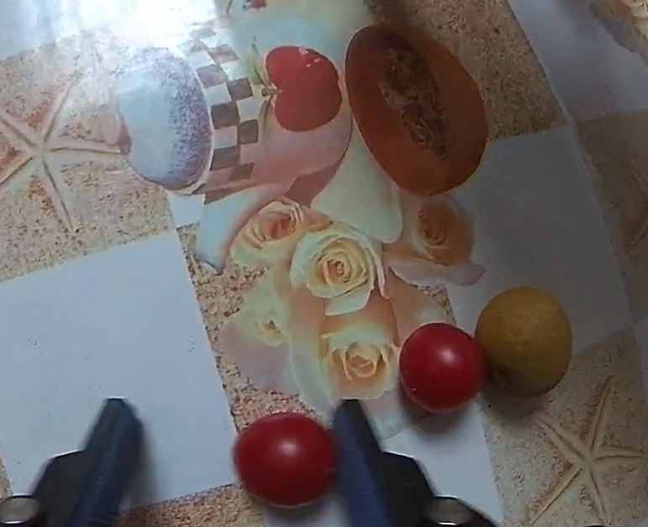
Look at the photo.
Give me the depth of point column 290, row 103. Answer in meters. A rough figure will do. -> About 0.13 m.
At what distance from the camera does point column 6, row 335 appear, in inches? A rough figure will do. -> About 4 in.
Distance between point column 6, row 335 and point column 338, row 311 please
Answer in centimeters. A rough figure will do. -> About 9 cm.
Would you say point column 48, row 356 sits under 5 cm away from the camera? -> No.
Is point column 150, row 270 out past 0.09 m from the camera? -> Yes.
